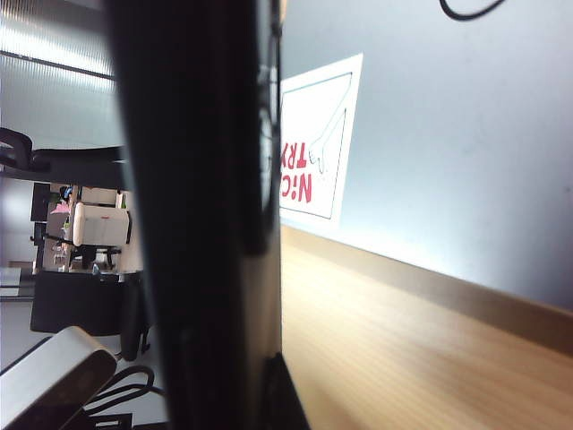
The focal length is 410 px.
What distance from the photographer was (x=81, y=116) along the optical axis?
409.8 centimetres

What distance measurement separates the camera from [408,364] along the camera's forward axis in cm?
18.7

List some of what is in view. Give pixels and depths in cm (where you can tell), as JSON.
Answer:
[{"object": "closed silver laptop", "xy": [448, 134], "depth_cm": 15.2}, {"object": "phone", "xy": [205, 215]}, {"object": "red-lettered sticker", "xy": [314, 153], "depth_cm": 23.4}]

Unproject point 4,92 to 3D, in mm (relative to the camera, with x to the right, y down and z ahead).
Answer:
(-2685, -1132, 3812)

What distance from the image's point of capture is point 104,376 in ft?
0.547

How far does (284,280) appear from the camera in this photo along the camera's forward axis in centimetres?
29.6

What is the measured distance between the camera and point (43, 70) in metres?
3.848

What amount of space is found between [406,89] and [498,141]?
0.052 meters

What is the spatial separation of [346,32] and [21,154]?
4.163 ft

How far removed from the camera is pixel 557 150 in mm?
118

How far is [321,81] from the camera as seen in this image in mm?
233

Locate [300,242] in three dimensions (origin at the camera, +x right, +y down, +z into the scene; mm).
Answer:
(6, 20, 280)

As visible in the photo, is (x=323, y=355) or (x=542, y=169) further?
(x=323, y=355)

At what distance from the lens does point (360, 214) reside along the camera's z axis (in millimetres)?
194

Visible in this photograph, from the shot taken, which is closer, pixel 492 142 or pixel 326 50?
pixel 492 142

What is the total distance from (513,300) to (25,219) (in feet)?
16.595

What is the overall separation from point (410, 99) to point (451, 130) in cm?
2.7

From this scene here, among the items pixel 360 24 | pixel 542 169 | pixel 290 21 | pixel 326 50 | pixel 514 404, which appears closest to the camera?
pixel 542 169
